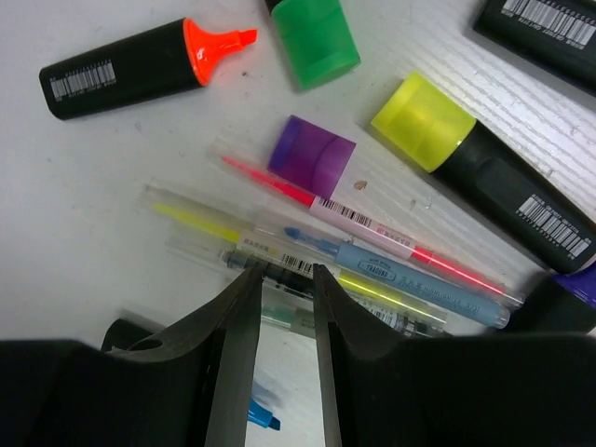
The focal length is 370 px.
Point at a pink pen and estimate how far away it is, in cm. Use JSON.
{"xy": [352, 223], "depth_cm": 16.4}
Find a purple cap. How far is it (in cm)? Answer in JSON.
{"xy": [311, 155], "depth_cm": 15.1}
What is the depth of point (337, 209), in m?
0.162
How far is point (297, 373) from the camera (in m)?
0.187
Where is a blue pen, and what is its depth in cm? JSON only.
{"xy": [423, 286], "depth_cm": 16.1}
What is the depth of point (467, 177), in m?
0.143
